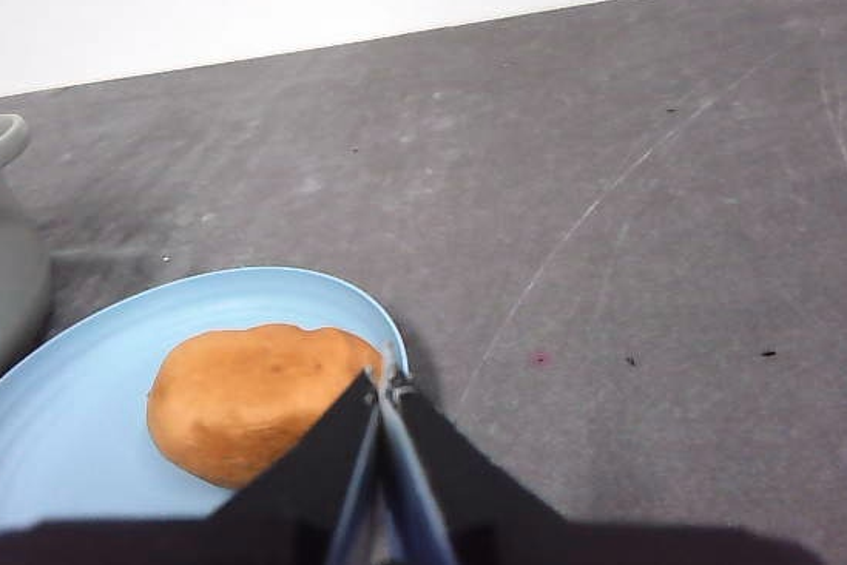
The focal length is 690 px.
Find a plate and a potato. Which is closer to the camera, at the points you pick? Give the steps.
Plate: at (47, 423), depth ≈ 32.2 cm
Potato: at (255, 402), depth ≈ 24.2 cm
Depths: 24.2 < 32.2
Closer: potato
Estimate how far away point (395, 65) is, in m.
0.671
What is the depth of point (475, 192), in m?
0.436
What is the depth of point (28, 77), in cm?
86.1
